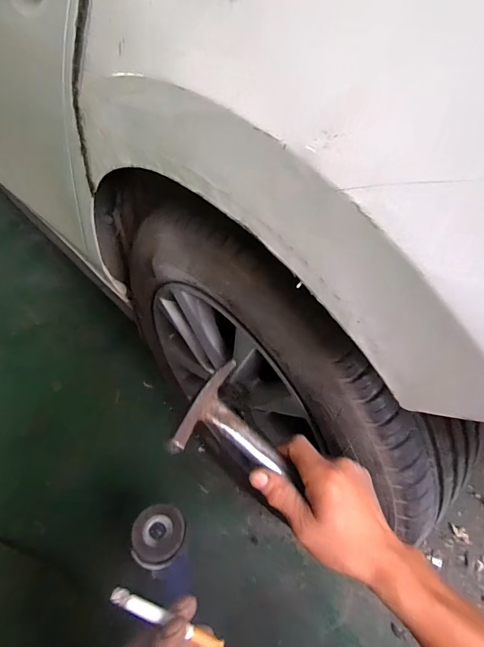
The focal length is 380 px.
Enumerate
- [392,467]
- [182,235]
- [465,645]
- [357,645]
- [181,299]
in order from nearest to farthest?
[465,645], [392,467], [182,235], [181,299], [357,645]

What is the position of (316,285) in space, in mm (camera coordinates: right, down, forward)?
(54, -28, 275)

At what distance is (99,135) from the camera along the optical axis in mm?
426

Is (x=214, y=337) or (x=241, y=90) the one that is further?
(x=214, y=337)

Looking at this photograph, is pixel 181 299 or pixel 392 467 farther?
pixel 181 299

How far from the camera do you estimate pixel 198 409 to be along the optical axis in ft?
1.059

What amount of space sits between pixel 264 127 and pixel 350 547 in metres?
0.316

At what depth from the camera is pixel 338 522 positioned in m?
0.305

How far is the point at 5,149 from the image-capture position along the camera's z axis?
1071 millimetres

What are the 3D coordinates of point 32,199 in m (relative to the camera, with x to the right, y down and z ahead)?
(-0.593, -0.350, 1.069)

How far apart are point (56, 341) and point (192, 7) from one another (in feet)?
3.448

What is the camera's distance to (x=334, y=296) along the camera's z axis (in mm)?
268

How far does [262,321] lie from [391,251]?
0.638ft

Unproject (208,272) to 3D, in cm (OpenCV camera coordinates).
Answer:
(-3.8, -5.9, 43.8)

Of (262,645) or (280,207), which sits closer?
(280,207)

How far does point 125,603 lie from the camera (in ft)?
0.808

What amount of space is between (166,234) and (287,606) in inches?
27.17

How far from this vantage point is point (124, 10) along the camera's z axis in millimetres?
307

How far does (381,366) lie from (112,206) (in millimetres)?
631

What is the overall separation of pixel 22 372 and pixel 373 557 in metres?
1.040

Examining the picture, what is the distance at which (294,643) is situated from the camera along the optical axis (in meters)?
0.654

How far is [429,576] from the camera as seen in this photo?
29.8 cm

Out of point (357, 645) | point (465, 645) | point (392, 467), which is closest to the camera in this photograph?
point (465, 645)
